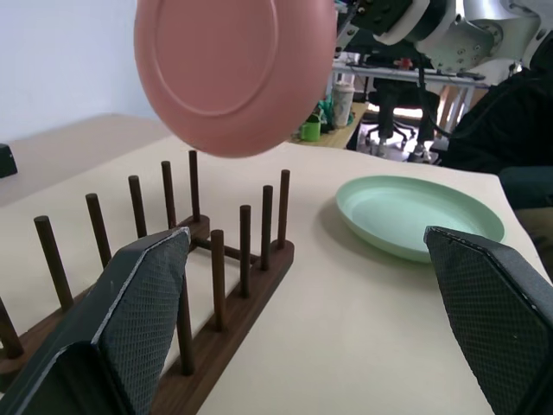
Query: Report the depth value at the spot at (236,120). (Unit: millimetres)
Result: 280mm
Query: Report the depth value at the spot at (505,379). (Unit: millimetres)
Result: 67mm
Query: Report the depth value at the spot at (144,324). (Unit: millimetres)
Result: 71mm
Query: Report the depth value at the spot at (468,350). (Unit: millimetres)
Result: 79mm
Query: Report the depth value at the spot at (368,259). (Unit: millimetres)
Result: 347mm
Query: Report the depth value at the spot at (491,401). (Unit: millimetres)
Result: 71mm
